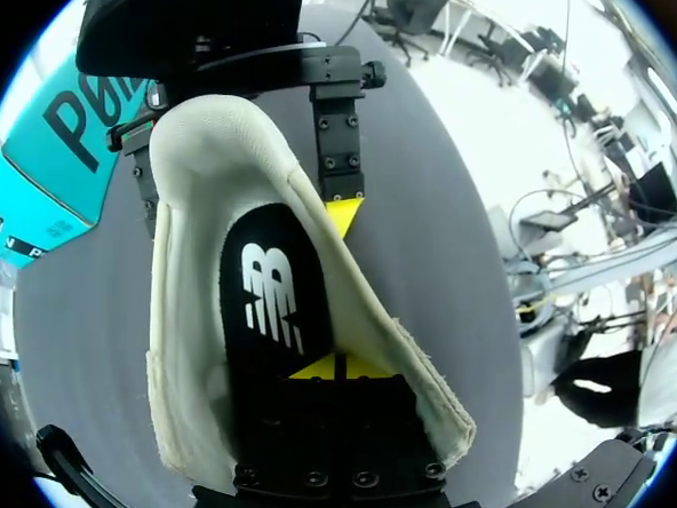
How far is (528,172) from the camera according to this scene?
1.365m

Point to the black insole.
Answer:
[276,307]

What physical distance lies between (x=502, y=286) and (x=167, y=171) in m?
0.244

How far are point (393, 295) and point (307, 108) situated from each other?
0.649 feet

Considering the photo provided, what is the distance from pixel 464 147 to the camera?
1.297m

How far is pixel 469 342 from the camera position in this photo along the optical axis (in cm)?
16.1

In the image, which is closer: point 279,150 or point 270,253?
point 279,150

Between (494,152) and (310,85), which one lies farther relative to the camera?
(494,152)

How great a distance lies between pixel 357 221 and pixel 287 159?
0.105m

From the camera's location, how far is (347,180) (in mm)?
113

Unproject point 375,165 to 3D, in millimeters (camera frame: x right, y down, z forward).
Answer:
(32, -77, 198)

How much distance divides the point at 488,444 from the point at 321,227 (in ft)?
0.763

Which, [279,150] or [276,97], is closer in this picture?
[279,150]

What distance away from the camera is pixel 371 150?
203 millimetres

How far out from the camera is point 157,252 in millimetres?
71

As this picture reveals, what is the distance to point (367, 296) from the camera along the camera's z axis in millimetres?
96

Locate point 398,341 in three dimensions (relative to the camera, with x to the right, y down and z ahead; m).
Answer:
(0.023, 0.034, 0.087)

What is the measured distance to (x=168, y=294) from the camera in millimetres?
74
